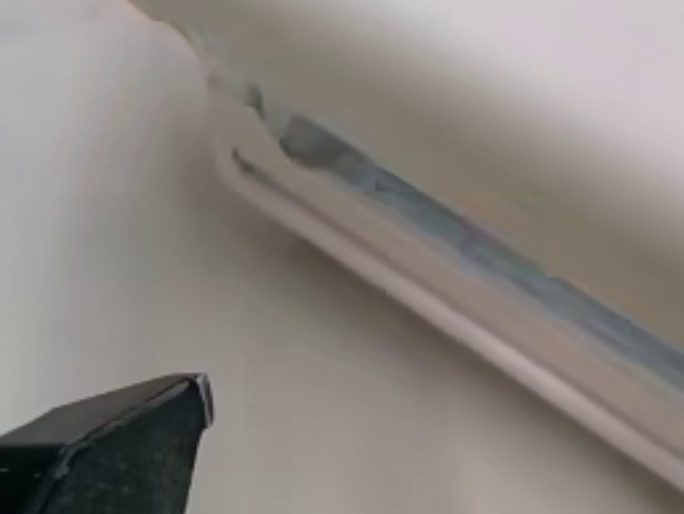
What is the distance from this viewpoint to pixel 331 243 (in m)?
0.258

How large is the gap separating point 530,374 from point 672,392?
3.8 cm

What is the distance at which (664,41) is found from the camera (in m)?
0.083

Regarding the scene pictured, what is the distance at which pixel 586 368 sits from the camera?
213mm

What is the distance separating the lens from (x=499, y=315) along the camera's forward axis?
0.742ft

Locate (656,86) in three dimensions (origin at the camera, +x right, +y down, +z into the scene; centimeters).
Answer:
(2.5, -1.4, 8.1)

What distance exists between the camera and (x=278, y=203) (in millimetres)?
264

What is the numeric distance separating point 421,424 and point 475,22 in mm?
170

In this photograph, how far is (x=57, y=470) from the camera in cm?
7.6

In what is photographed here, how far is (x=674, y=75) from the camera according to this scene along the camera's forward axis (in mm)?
81

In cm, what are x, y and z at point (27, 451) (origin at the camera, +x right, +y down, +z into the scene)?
(-2.2, 1.4, 7.8)

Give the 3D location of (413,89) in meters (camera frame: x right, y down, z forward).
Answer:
(0.006, -0.015, 0.093)

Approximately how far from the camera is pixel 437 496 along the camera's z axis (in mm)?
232

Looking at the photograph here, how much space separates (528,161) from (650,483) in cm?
16.6

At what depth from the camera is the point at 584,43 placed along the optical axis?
8.5 centimetres
